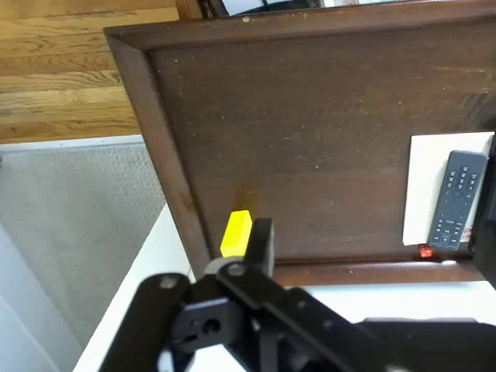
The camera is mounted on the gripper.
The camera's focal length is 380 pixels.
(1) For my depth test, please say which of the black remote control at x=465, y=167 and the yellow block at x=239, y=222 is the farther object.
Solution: yellow block
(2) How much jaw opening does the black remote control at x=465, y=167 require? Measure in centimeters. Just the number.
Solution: 4.6
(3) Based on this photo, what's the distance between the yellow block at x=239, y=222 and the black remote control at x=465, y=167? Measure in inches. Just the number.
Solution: 12.8
